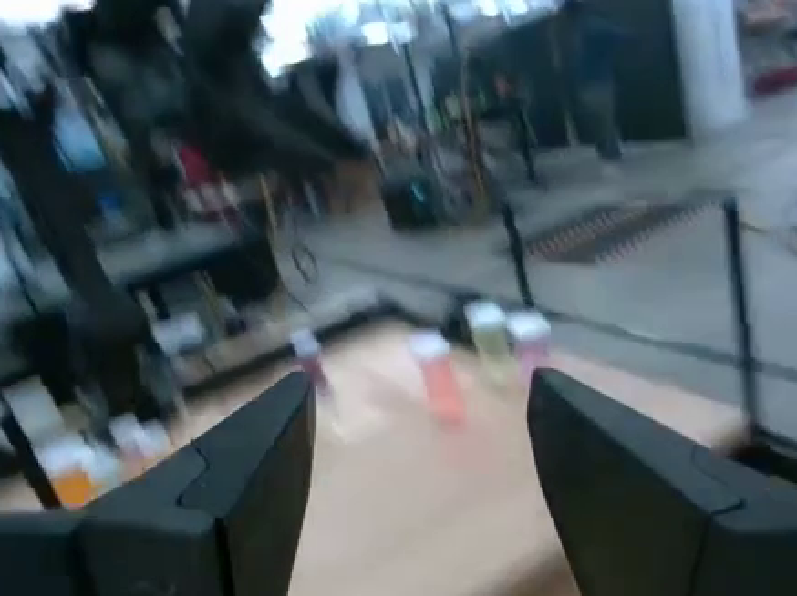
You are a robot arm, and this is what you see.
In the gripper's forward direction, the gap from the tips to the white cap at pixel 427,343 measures 30.4 cm.
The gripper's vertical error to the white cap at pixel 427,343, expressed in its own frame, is 13.4 cm down.
